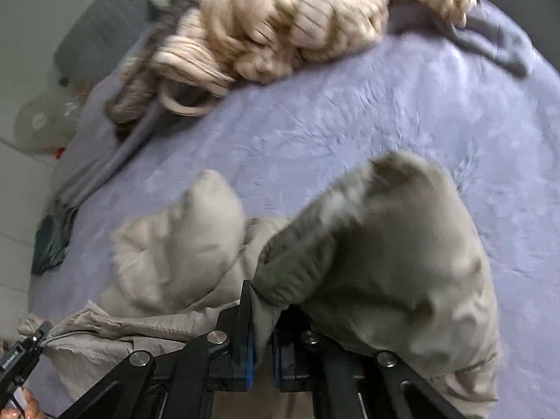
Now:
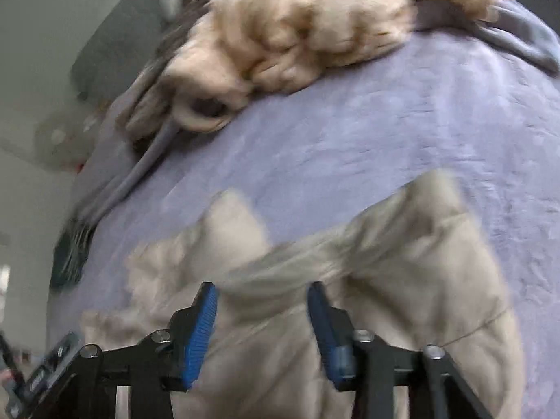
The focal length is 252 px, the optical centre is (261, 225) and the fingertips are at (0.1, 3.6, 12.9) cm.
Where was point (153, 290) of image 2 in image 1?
[140, 263]
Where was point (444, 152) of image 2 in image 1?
[403, 139]
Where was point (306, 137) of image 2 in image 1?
[282, 123]
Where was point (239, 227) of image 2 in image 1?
[220, 200]
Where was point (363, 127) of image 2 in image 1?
[334, 115]
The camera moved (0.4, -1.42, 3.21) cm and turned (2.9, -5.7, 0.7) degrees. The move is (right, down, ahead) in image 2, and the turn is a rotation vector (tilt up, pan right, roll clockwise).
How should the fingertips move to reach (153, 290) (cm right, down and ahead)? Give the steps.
In image 1: (140, 263)
Lens distortion: too large to triangulate
Depth by eye ≈ 25.6 cm
Right of the camera ≈ -12.0 cm
Down from the camera ≈ 7.2 cm
Offset = (right, down, depth) - fingertips = (-12.0, 7.2, 25.6) - (0.1, 3.6, 12.9) = (-12.1, 3.6, 12.7) cm
Would the fingertips close on that exact spot? no
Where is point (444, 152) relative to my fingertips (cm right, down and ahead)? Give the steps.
In image 1: (403, 139)
Lens distortion: too large to triangulate
Depth by eye ≈ 16.6 cm
Right of the camera ≈ 15.7 cm
Down from the camera ≈ -6.3 cm
Offset = (right, down, depth) - fingertips = (15.7, -6.3, 16.6) - (0.1, 3.6, 12.9) = (15.6, -9.9, 3.7) cm
Would the fingertips close on that exact spot? no
